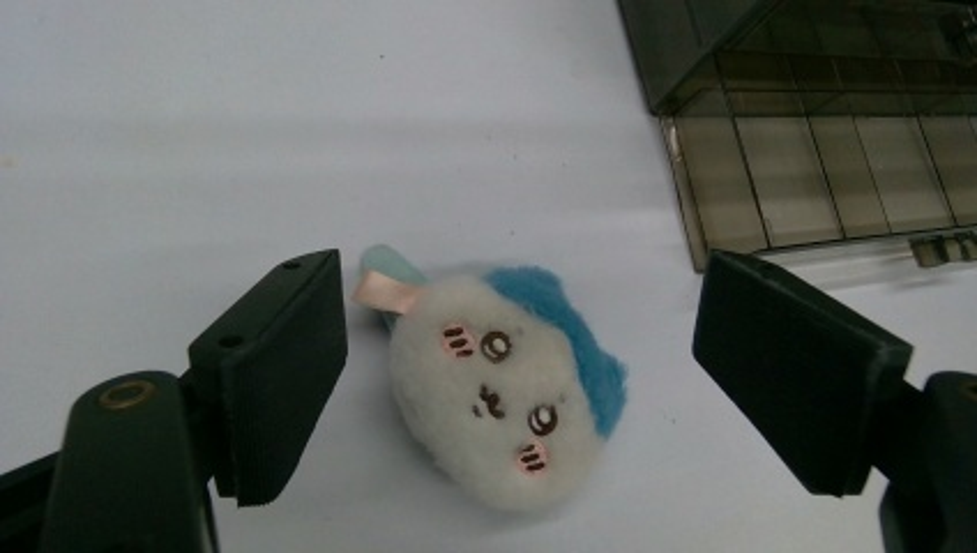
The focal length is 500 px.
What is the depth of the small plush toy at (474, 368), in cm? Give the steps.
Physical size ≈ 5.1 cm
Edges: (407, 418), (566, 300)
Size in pixels = √((566 - 407)² + (418 - 300)²) = 198 px
Depth = focal length · physical size / size in pixels = 500 · 5.1 / 198 = 12.9 cm
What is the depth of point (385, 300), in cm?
13.6
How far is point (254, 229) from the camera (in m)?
0.146
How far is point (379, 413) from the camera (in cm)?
14.2
